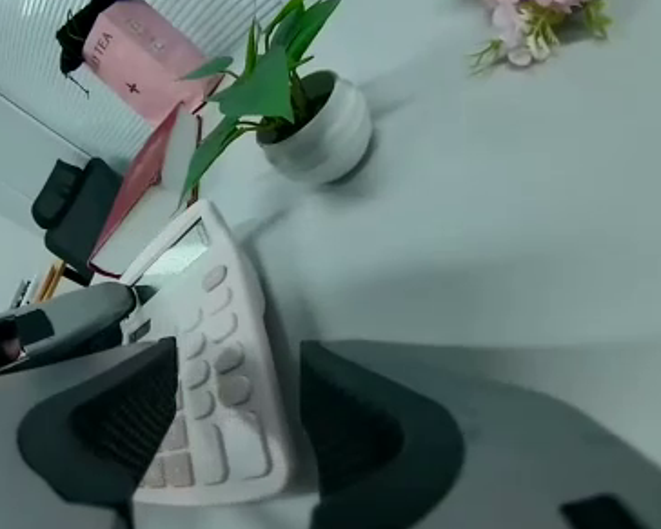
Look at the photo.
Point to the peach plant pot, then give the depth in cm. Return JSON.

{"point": null, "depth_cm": null}

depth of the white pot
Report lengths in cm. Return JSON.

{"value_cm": 11.8}

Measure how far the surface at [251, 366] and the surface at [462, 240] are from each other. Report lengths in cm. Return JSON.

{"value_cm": 9.5}

